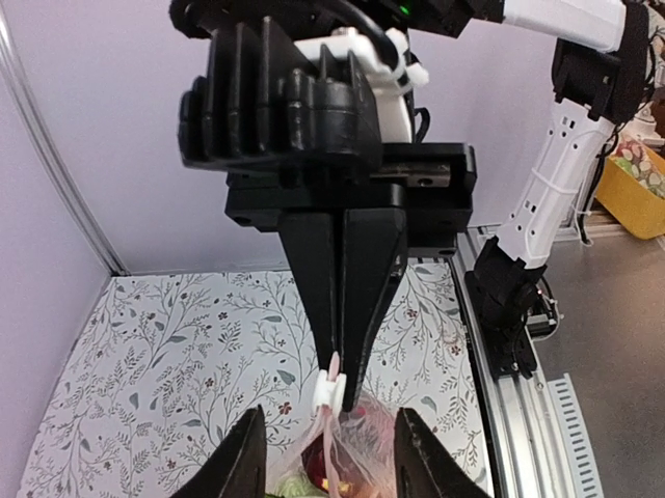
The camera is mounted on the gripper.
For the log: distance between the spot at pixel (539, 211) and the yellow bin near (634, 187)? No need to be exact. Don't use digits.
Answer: four hundred twenty-six millimetres
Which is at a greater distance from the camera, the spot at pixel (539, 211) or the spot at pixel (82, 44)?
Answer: the spot at pixel (82, 44)
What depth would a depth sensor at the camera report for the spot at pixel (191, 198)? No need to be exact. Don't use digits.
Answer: six hundred nineteen millimetres
